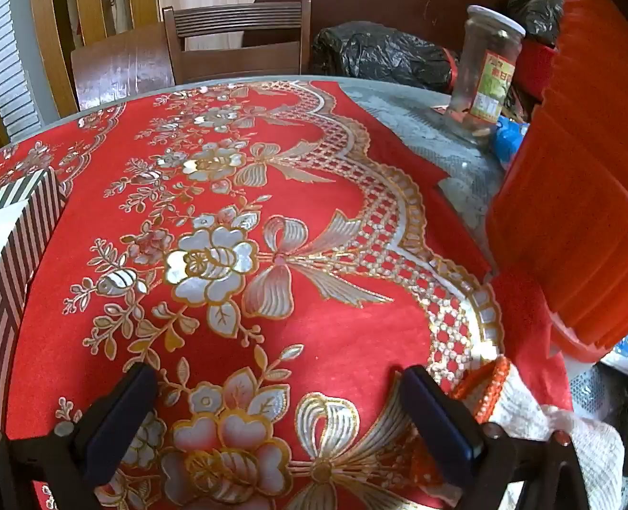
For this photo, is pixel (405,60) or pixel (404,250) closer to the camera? pixel (404,250)
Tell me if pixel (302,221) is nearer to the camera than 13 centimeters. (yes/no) no
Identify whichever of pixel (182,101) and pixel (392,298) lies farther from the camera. pixel (182,101)
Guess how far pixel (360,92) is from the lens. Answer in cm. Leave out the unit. 39
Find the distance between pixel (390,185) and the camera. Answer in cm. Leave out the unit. 21
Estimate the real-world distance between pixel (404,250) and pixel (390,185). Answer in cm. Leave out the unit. 6
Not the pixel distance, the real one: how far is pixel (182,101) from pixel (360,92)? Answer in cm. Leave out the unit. 25
